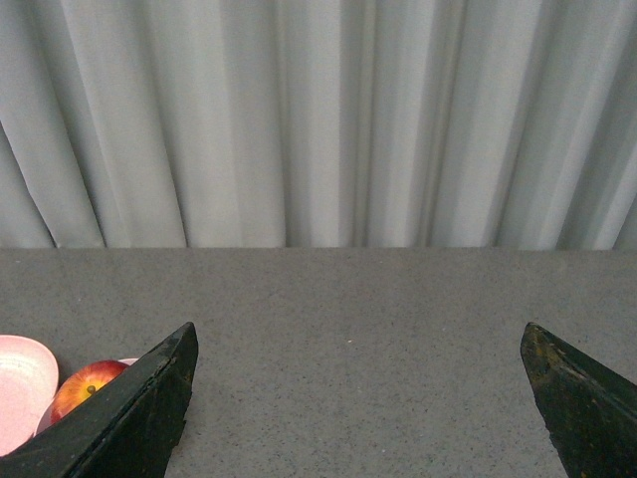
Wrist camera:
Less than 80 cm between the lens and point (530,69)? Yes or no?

Yes.

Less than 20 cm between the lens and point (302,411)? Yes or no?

No.

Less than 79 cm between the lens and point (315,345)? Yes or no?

Yes.

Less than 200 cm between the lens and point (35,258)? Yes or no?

Yes.

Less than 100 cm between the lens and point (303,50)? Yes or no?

Yes.

